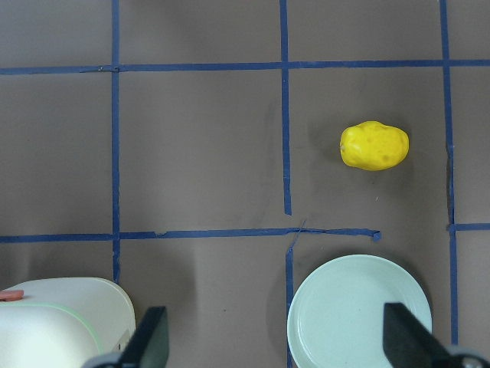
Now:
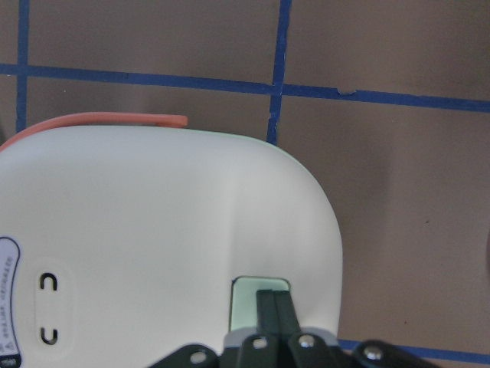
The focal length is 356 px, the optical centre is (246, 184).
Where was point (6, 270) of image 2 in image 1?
out of view
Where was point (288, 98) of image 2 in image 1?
[124, 241]
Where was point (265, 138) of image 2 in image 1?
[111, 268]
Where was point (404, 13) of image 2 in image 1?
[189, 182]
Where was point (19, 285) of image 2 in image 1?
out of view
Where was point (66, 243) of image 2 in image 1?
out of view
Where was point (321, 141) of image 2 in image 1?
[149, 266]
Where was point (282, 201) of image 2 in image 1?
[63, 338]
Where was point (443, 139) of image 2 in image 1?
[226, 256]
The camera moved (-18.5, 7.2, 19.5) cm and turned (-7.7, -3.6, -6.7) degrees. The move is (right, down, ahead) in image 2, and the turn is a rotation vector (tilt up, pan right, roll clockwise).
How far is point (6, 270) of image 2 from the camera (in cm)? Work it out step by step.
Same point in image 1: out of view, so can't triangulate
Estimated depth: about 17.3 cm
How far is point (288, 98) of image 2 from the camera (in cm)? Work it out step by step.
Same point in image 1: (124, 241)
Lens distortion: small
With the camera's turn undone = (124, 241) rotated by (7.7, 3.6, 6.7) degrees = (147, 179)
Disparity in x = 147 - 288 = -141 px
Pixels from centre = 147 - 246 = -99 px
Depth = (focal length * move right - pixels from centre * move ahead) / disparity = (356 * (-18.5) - (-99) * 19.5) / (-141) = (-6586 - (-1930.5)) / (-141) = -4655.5 / (-141) = 33.0 cm
